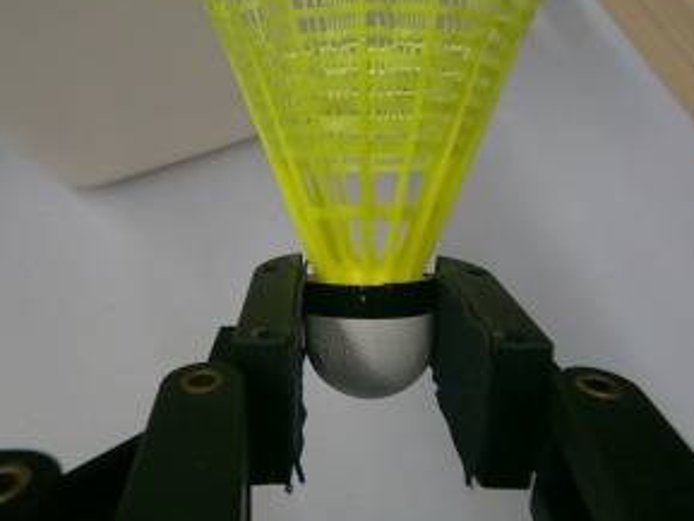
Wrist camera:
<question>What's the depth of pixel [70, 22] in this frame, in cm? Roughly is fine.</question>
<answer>about 17 cm</answer>
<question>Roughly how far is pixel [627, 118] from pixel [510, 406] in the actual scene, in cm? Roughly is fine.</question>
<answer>about 28 cm</answer>
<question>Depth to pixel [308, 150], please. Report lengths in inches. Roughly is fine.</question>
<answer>about 3 in</answer>
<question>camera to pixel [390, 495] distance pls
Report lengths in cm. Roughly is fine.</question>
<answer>about 23 cm</answer>
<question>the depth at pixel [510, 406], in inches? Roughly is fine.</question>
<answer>about 3 in</answer>
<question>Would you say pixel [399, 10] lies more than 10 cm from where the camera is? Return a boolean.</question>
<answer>false</answer>
